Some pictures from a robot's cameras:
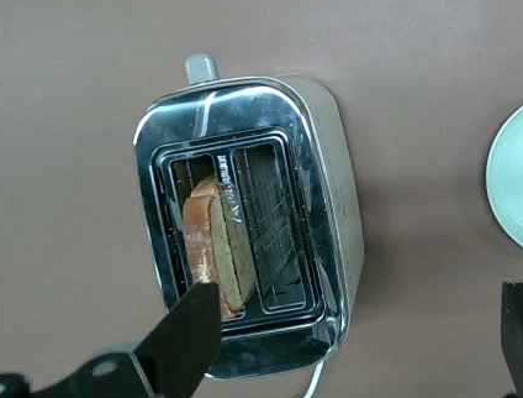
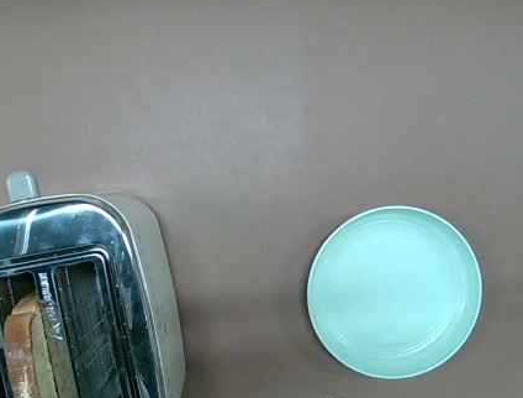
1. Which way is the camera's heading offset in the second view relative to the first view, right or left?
right
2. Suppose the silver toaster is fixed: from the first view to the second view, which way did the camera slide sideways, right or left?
right
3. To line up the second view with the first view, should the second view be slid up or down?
up
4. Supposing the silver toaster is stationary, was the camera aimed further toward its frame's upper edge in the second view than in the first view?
yes
